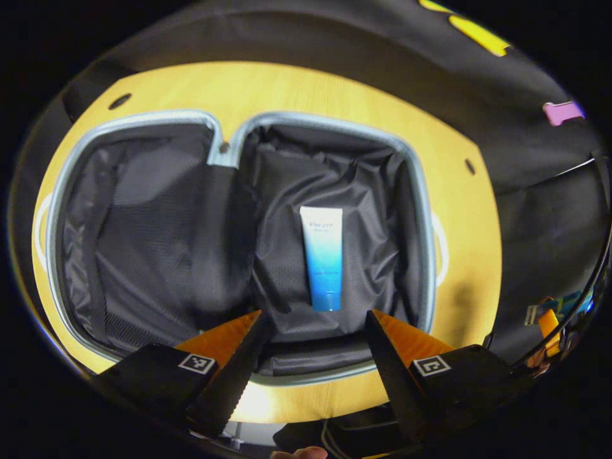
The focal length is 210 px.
Is it the point at (173,217) or the table near (299,88) that's farther from the camera?
Answer: That would be the table near (299,88).
What is the direct line distance between the point at (450,185) and the table near (299,88)? Report lengths in cm.
Answer: About 37.2 centimeters, straight-line.
Estimate how far from the lens the point at (224,224) is. Report lengths in cm.
Answer: It's 15.8 centimeters away.
Depth estimate for the point at (320,182), please. Report lengths in cm.
Answer: I'd say 24.7 centimeters.
the depth at the point at (491,194)? Report lengths in cm.
Answer: It's roughly 41.5 centimeters from the lens.
